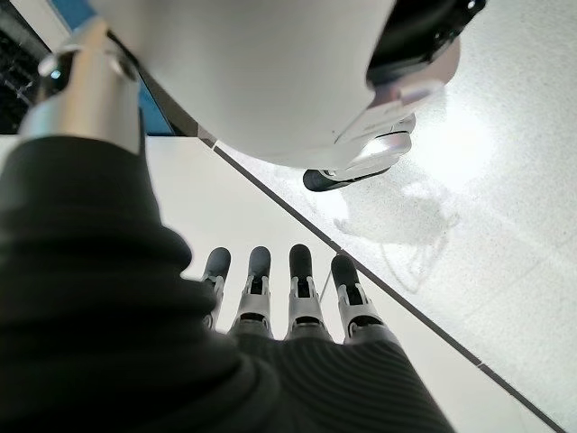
[request] please estimate depth for pixel (435, 240)
Answer in centimetres. Return JSON.
[reply] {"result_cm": 55.8}
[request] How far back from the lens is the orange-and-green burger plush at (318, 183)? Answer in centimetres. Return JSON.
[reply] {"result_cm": null}
[request] Find the depth of the pale floor at (504, 180). Answer in centimetres. Return JSON.
[reply] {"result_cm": 50.1}
